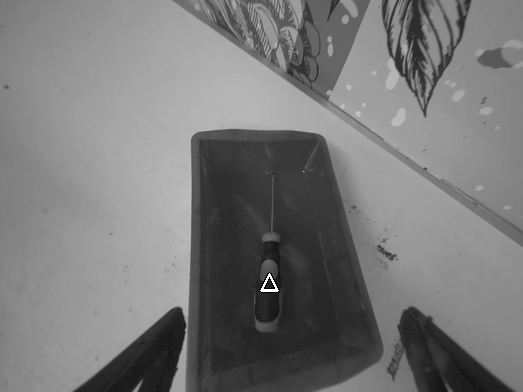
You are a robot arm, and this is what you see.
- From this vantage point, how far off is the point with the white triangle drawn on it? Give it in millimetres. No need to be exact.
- Around 187 mm.
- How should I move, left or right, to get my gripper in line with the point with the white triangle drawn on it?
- Left.
